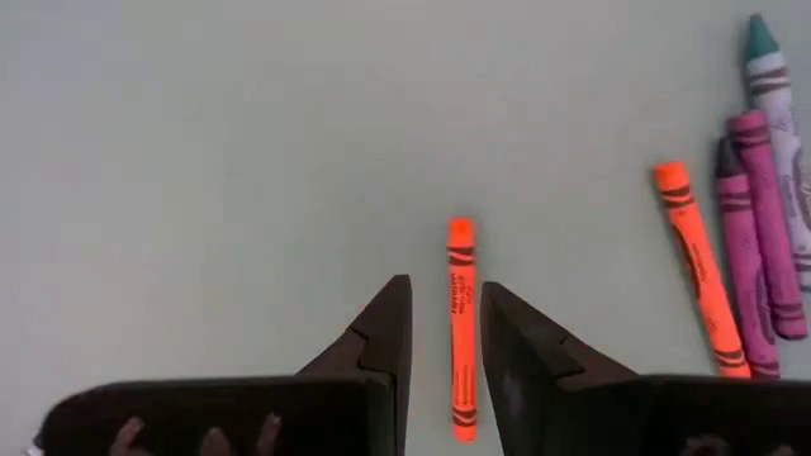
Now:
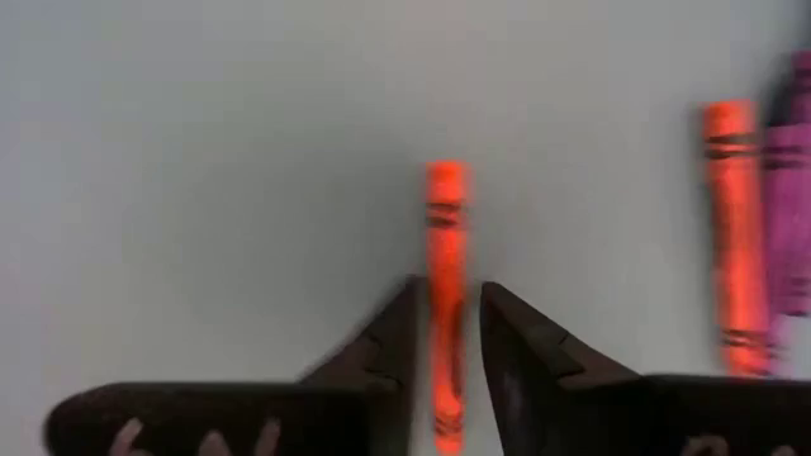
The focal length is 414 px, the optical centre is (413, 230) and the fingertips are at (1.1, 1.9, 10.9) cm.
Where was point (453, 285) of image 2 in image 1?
[469, 312]
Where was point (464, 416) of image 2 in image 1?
[476, 413]
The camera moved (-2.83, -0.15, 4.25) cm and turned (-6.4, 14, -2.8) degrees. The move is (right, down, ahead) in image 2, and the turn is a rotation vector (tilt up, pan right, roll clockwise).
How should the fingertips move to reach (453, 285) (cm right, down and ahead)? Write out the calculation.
Same point in image 1: (469, 312)
Lens distortion: small
With the camera's turn undone = (469, 312) rotated by (6.4, -14, 2.8) degrees = (364, 265)
Shift in x = 364 − 453 = -89 px
Pixels from centre = 364 − 413 = -49 px
Depth = (focal length × move right − pixels from centre × move ahead) / shift = (414 × (-2.83) − (-49) × 4.25) / (-89) = (-1171.62 − (-208.25)) / (-89) = -963.37 / (-89) = 10.8 cm
Right of the camera = (x − centre x) × depth / focal length = (453 − 413) × 10.8 / 414 = 1.0 cm
Down from the camera = (y − centre y) × depth / focal length = (285 − 230) × 10.8 / 414 = 1.4 cm
From the fingertips = (right, down, depth) − fingertips = (1.0, 1.4, 10.8) − (1.1, 1.9, 10.9) = (-0.1, -0.5, -0.1) cm
Between the fingers? yes
